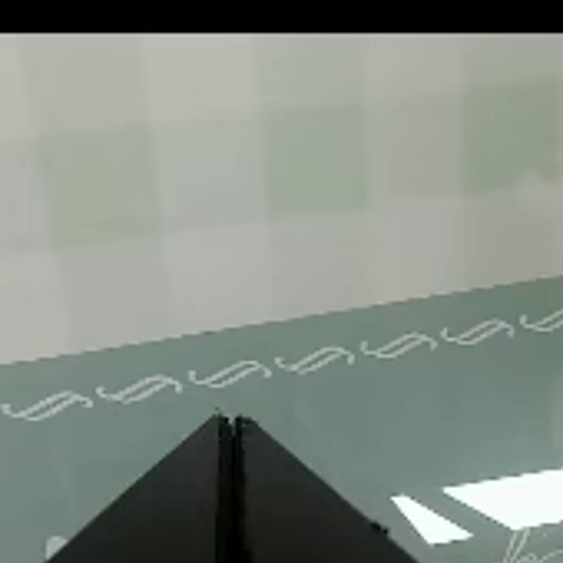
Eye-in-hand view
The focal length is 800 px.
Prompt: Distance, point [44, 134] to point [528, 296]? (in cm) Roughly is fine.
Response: That's roughly 20 centimetres.

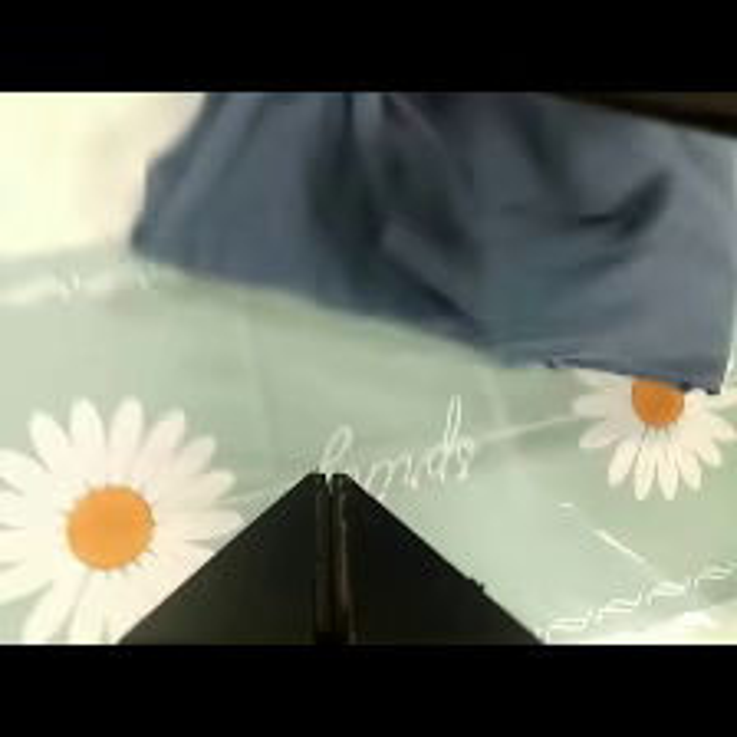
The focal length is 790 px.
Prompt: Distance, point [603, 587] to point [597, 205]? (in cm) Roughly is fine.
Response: That's roughly 22 centimetres.

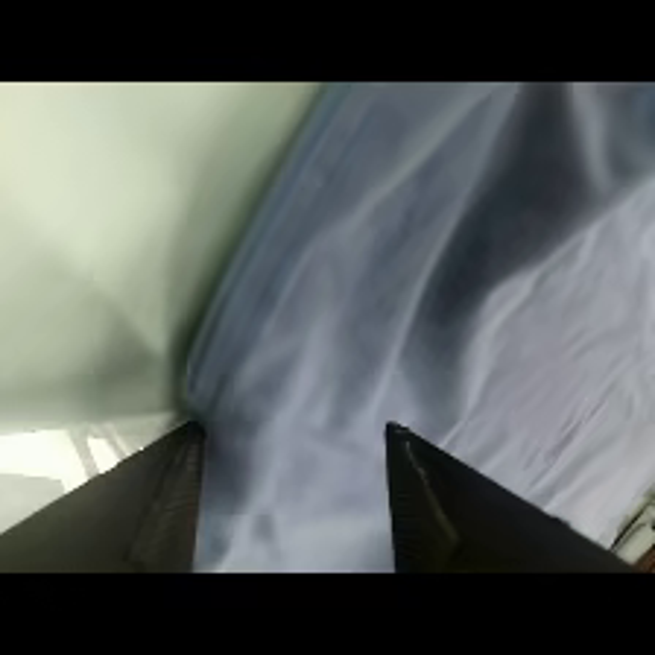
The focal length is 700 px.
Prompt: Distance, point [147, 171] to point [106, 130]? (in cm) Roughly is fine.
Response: That's roughly 1 centimetre.

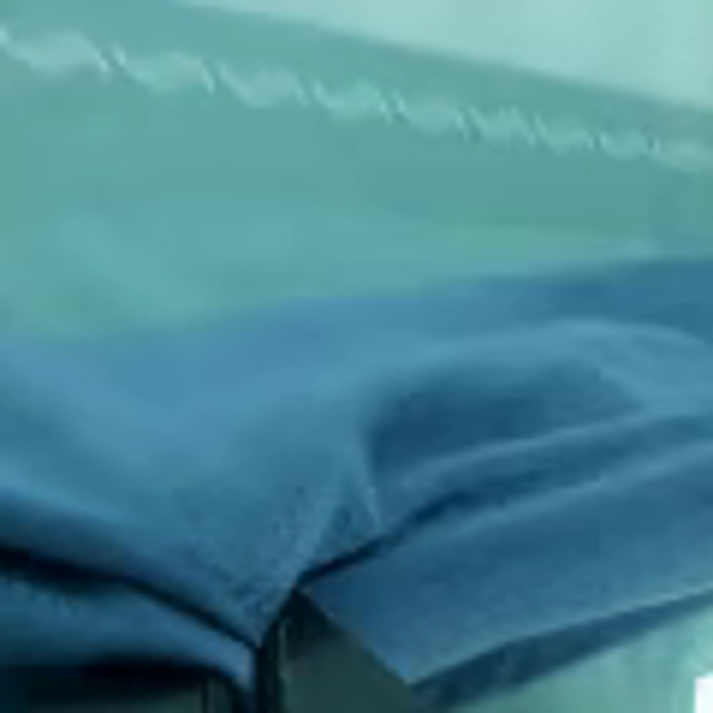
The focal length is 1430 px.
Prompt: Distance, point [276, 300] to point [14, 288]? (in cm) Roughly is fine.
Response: That's roughly 9 centimetres.

